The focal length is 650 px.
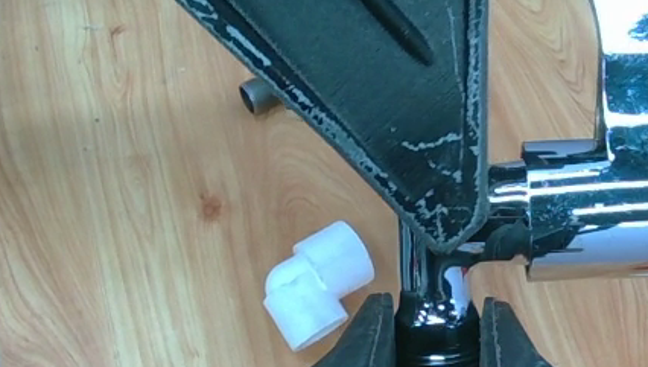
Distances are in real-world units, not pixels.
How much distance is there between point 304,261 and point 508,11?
259 mm

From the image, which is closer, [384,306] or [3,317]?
[384,306]

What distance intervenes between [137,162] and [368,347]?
30.9 centimetres

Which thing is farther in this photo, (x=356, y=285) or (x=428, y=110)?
(x=356, y=285)

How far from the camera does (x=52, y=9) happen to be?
43.3 cm

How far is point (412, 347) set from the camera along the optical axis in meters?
0.109

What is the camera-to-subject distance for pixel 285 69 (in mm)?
120

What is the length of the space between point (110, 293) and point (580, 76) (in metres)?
0.338

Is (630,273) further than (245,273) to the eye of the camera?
No

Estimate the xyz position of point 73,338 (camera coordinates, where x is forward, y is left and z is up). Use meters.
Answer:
(0.345, 0.123, -0.079)

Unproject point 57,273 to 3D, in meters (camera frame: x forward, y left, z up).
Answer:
(0.360, 0.135, -0.047)

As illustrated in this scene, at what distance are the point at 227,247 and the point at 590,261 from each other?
0.909 ft

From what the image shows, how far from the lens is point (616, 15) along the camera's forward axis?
0.118 m

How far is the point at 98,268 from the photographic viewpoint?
0.363 m

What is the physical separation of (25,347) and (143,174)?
0.108 metres

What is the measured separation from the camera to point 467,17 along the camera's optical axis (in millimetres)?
114

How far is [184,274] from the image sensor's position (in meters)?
0.365

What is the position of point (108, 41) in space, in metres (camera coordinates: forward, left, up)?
(0.427, 0.126, 0.084)

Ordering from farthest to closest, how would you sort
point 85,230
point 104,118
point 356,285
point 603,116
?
point 104,118, point 85,230, point 356,285, point 603,116

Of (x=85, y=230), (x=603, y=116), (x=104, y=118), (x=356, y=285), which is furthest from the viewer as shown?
(x=104, y=118)

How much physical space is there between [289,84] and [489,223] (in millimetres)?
45

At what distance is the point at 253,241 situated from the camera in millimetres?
377

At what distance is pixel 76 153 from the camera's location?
392 millimetres
